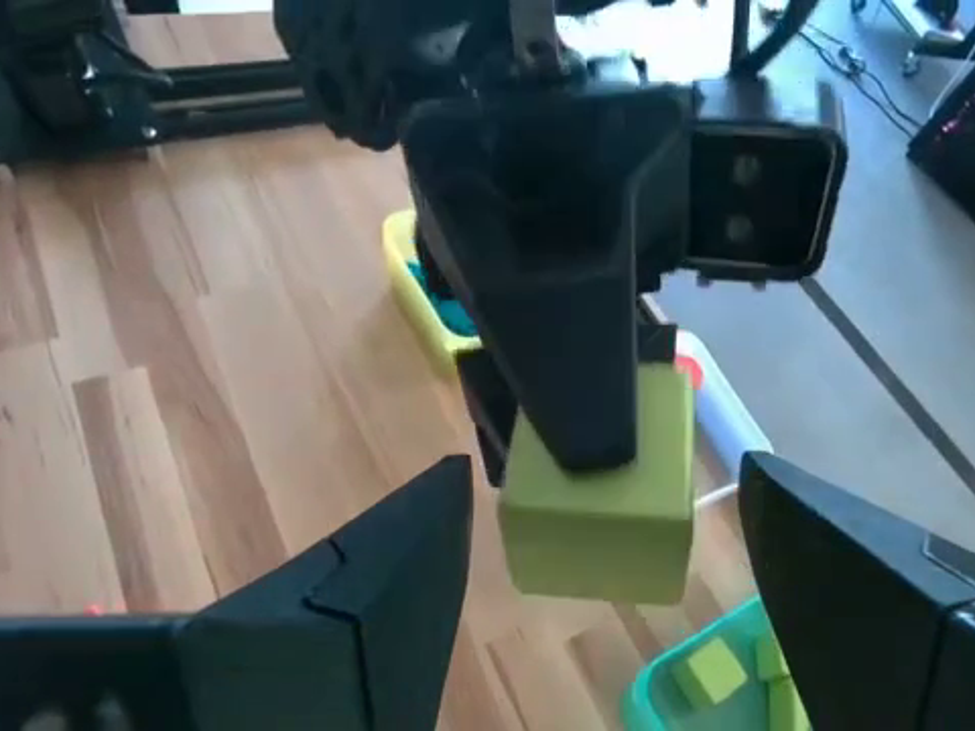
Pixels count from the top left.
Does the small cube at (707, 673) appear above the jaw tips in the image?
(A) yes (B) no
B
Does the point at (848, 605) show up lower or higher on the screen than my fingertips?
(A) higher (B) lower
B
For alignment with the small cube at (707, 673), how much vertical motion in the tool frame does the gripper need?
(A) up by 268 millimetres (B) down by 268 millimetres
B
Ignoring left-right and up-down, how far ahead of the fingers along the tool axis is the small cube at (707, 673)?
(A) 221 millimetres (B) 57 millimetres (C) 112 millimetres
A
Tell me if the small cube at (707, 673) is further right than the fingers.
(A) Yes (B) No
A
